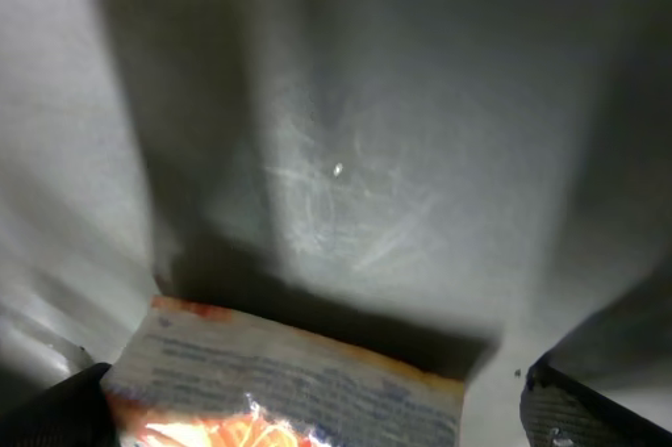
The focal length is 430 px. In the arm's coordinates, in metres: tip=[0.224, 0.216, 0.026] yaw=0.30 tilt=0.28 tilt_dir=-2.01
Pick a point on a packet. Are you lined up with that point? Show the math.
Packet: pixel (241, 395)
Where the gripper would land: (314, 388)
Gap right in the image ≈ -0.013 m
Gap up in the image ≈ 0.010 m
Image right, in the arm's axes = (cos(yaw), sin(yaw)) = (cos(0.30), sin(0.30)) = (0.955, 0.296)
Image up, in the arm's axes = (-sin(yaw), cos(yaw)) = (-0.296, 0.955)
Move = gap right · image right + gap up · image up = -0.013 · (0.955, 0.296) + 0.010 · (-0.296, 0.955) = (-0.015, 0.006) m
Goal = tip + move = (0.224, 0.216) + (-0.015, 0.006) = (0.209, 0.222) m
Distance to move = √((-0.015)² + 0.006²) = 0.016 m
Lined up (within 0.02 m)? 0.016 < 0.02, so yes
